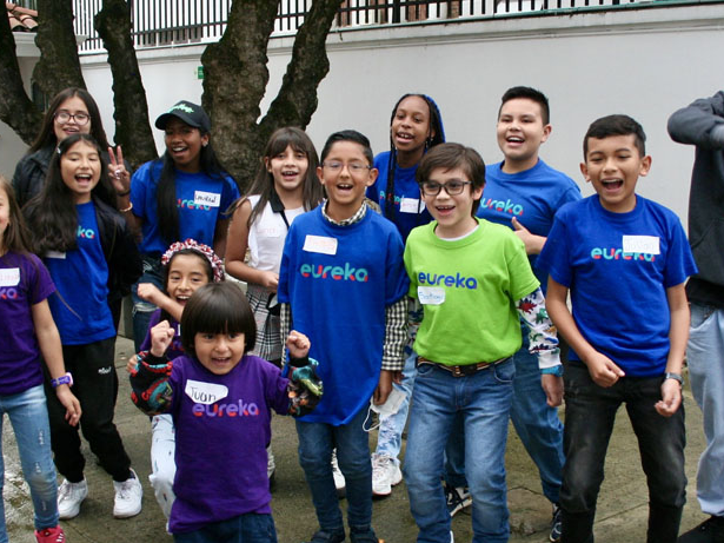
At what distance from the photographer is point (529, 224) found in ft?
12.8

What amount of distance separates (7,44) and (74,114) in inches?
188

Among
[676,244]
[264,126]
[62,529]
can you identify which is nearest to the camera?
[676,244]

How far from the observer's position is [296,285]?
3.74 m

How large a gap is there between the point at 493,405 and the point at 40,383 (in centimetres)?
181

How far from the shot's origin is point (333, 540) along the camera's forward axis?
3.84 metres

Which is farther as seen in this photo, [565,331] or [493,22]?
[493,22]

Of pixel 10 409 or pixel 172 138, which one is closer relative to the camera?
pixel 10 409

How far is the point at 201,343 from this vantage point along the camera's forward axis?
318 centimetres

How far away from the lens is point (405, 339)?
3741mm

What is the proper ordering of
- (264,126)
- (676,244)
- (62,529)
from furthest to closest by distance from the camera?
(264,126) → (62,529) → (676,244)

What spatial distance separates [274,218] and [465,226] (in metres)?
1.04

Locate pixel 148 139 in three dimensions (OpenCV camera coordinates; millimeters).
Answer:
(-1861, -1152, 8180)

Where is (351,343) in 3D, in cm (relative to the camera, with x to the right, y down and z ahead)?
(-4, 28, 368)

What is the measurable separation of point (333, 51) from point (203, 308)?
7892 millimetres

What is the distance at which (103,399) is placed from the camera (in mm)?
4258

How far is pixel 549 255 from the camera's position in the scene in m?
3.51

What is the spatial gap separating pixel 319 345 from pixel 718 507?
5.82 ft

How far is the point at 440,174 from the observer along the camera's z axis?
11.6 feet

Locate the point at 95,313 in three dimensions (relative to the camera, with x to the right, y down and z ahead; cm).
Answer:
(-118, 19, 417)

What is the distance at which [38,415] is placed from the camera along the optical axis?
3738 mm

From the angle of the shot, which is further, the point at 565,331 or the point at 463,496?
the point at 463,496

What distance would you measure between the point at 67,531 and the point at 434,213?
86.2 inches
